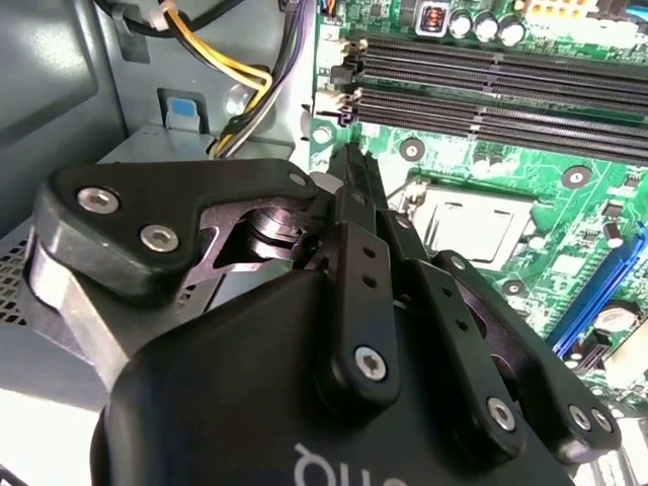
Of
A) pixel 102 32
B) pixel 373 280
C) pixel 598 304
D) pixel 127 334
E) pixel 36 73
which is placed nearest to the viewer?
pixel 127 334

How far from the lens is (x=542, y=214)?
0.199 m

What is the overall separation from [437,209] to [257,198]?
0.410 ft

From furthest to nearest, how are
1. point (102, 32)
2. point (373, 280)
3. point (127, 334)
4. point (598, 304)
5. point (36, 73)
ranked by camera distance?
point (598, 304), point (102, 32), point (36, 73), point (373, 280), point (127, 334)

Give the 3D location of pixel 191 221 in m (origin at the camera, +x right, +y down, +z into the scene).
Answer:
(-0.027, -0.004, 0.083)

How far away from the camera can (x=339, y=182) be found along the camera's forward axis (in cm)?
14.6

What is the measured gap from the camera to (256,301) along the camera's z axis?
0.079 meters

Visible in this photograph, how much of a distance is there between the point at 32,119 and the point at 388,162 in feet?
0.519

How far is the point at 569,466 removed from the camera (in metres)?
0.087

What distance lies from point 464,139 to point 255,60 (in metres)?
0.104

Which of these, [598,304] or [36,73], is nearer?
[36,73]

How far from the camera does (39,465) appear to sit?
0.478ft

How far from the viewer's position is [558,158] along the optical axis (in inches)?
7.05

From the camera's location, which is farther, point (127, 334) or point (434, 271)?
point (434, 271)

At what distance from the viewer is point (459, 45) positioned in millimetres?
155

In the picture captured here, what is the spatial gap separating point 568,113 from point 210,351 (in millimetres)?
172

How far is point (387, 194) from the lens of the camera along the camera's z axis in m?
0.210

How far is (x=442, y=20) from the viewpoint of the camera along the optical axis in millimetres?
147

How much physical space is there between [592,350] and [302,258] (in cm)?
21.2

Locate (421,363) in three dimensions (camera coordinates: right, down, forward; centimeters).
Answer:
(2.1, 2.6, 8.5)

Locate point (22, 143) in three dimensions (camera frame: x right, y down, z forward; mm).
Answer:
(-125, -41, 165)

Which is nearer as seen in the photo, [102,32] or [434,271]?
[434,271]

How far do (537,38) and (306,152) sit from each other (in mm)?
114
